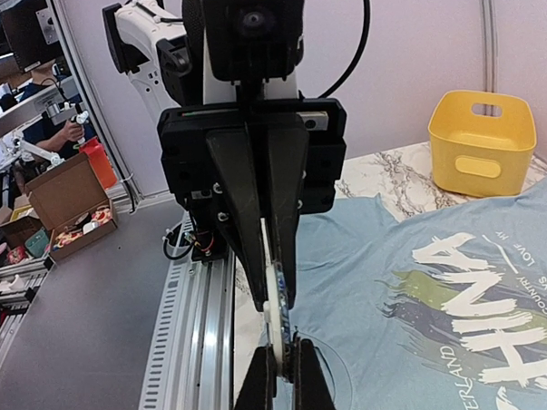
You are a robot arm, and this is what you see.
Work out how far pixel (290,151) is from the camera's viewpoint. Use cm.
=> 13.6
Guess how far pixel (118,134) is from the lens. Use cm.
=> 70.8
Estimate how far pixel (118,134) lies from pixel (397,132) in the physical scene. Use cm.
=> 72.3
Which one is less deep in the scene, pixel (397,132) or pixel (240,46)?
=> pixel (240,46)
